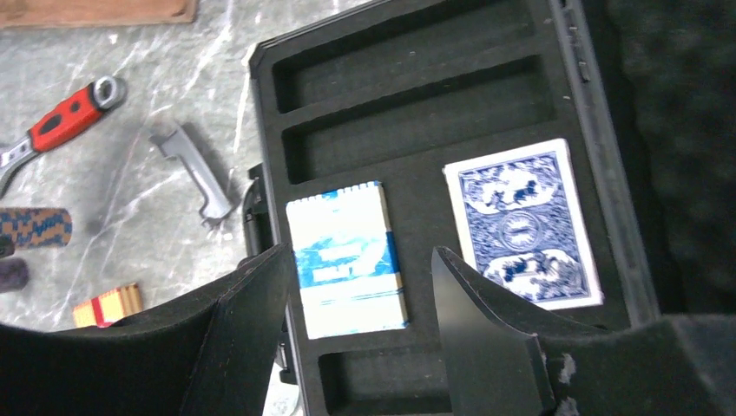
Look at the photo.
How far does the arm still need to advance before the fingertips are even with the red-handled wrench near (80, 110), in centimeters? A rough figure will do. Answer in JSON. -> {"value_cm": 24}
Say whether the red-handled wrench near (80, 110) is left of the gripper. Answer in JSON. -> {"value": true}
